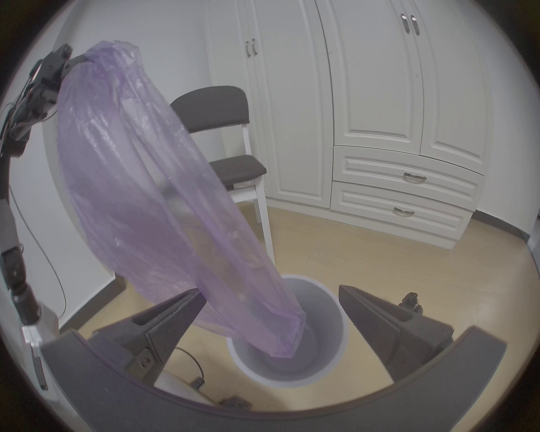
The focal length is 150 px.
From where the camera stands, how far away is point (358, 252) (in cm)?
63.3

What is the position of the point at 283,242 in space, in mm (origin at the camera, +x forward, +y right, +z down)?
(766, 73, 140)

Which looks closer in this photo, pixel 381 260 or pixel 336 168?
pixel 381 260

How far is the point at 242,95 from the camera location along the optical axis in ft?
1.826

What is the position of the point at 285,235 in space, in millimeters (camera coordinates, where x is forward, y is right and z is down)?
(819, 89, 107)

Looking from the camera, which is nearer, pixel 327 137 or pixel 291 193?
pixel 327 137

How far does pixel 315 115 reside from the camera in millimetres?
597

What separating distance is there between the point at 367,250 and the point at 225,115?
3.083ft

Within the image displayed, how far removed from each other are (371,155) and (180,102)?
916mm

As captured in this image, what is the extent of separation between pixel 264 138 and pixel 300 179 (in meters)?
0.332

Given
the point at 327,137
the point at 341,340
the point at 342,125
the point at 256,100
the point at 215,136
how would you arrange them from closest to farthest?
1. the point at 341,340
2. the point at 342,125
3. the point at 327,137
4. the point at 256,100
5. the point at 215,136

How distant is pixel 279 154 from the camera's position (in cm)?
82.2

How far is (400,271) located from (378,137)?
0.596 meters

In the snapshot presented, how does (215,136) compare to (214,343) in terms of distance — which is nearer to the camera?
(214,343)

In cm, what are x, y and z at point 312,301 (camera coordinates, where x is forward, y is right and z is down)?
(31.8, 10.3, 20.7)

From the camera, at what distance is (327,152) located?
26.31 inches

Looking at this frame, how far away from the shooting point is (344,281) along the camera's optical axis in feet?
1.711

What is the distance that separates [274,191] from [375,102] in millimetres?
771

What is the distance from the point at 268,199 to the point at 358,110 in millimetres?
793

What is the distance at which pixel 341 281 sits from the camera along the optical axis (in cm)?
52.4

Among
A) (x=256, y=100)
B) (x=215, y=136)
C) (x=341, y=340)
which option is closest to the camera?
(x=341, y=340)

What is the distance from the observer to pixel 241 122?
62.0 centimetres

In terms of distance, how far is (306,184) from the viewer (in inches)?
32.79
